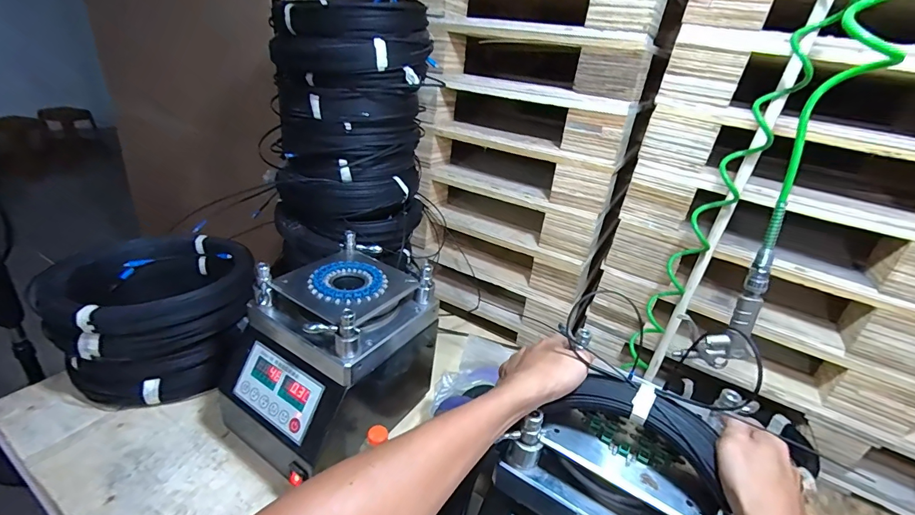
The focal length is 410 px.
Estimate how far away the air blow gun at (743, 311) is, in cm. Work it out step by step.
Edges: (771, 249), (681, 358)
Actual span: about 18.4 cm
Span in the image = sqrt((771 - 681)^2 + (358 - 249)^2) = 141 px
Distance = focal length * actual span / span in the image = 410 * 18.4 / 141 = 53.5 cm
